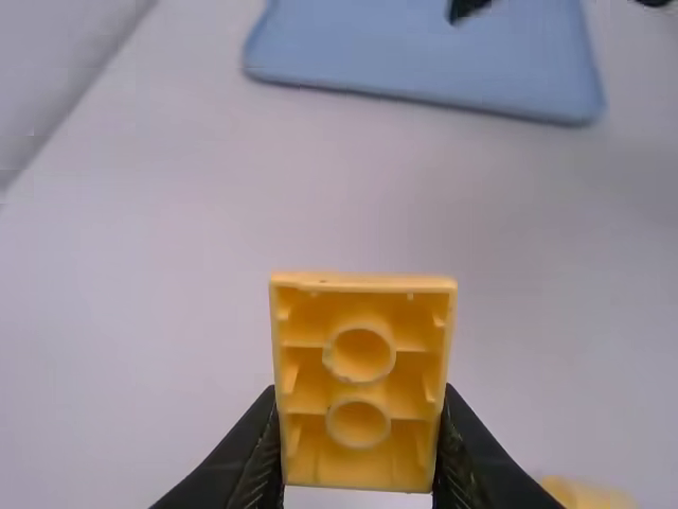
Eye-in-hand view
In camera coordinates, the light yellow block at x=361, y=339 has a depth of 7.6 centimetres.
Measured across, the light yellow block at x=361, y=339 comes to 3.1 centimetres.
